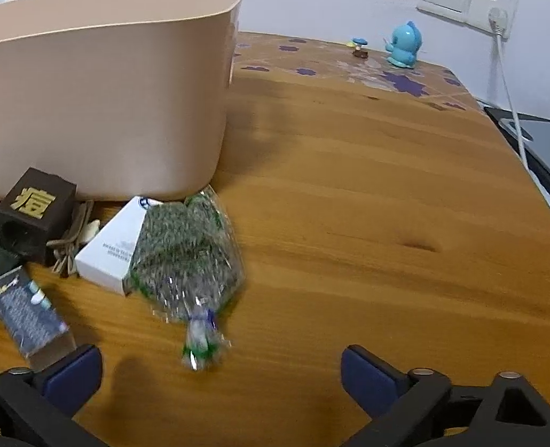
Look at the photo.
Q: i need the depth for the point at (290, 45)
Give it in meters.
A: About 0.554 meters
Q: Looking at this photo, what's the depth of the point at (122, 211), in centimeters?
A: About 21.6 centimeters
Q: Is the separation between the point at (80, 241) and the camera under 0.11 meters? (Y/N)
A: N
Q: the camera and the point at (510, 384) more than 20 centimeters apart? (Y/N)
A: N
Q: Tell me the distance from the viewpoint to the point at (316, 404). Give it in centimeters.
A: About 15.9 centimeters
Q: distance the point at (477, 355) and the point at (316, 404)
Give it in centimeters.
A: About 9.5 centimeters
